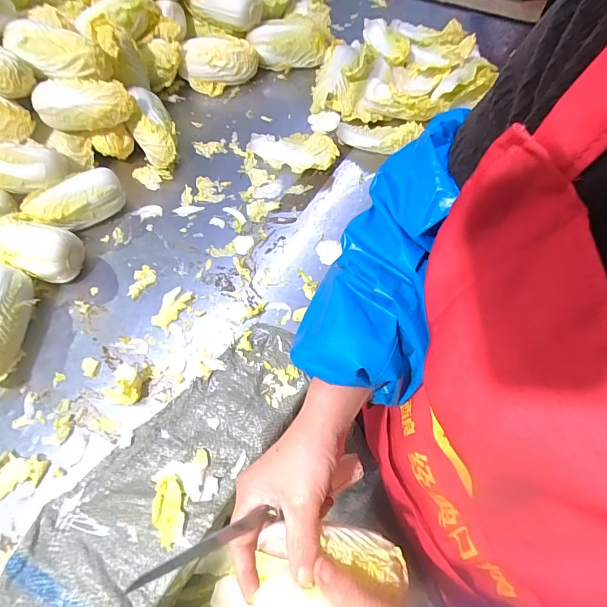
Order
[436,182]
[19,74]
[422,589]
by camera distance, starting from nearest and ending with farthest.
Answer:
[436,182] < [422,589] < [19,74]

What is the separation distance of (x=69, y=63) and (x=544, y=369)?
665 millimetres

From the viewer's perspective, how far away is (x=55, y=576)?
1.337 feet

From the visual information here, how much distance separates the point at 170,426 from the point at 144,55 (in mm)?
553

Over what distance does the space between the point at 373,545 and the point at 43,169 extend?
59.6 cm

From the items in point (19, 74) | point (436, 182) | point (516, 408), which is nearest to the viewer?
point (516, 408)

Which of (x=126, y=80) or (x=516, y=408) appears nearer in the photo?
(x=516, y=408)

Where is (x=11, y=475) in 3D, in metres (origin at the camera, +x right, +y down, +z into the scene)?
(-0.317, 0.187, 0.450)

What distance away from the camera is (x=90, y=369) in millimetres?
508

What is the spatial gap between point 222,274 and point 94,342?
7.22 inches

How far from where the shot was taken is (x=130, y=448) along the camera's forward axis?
463 millimetres

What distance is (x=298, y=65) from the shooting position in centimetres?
71.5

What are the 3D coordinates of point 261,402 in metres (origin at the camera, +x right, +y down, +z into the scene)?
(-0.050, 0.116, 0.487)

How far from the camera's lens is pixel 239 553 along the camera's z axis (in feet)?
1.03

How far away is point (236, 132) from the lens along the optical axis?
674 millimetres

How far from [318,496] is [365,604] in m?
0.08

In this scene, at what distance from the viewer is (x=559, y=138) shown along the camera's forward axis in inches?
7.02

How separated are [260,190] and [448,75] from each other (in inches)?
14.60

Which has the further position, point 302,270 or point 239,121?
point 239,121

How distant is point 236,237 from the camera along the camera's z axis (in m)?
0.60

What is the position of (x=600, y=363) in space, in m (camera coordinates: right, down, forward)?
(0.116, 0.023, 0.162)

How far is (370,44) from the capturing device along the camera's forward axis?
706 mm
